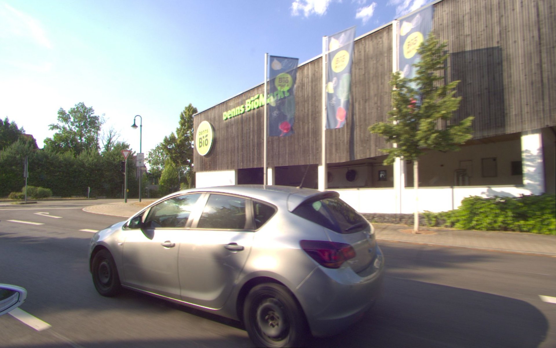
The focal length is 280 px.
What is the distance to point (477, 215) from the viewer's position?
361 inches

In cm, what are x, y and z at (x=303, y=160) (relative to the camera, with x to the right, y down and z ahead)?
(150, -109, 1730)

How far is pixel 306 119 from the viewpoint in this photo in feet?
56.3

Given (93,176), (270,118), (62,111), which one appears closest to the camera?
(270,118)

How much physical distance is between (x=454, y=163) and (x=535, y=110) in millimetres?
7727

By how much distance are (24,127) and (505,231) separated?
7610 cm

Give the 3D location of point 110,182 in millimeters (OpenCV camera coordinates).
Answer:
(-23937, 490, 40560)

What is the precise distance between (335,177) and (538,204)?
14.3 metres

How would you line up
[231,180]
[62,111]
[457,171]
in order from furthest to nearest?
[62,111]
[231,180]
[457,171]

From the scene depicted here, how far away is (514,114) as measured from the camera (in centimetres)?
989

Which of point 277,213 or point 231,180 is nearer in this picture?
point 277,213

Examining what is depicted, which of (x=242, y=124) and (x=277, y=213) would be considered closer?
(x=277, y=213)

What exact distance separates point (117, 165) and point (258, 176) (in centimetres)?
2348

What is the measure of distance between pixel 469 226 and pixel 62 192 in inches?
1799

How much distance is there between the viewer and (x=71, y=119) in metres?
61.4

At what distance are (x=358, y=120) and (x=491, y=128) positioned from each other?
565cm

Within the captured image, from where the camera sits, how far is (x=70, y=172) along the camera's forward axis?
38.6 meters

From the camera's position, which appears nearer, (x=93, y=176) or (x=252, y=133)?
(x=252, y=133)

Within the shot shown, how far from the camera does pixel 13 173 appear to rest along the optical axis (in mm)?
36191

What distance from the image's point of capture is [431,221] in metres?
9.79

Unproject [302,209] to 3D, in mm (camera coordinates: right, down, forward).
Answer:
(216, 259, 2572)

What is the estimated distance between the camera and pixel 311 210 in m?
2.54

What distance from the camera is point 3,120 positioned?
5055 centimetres
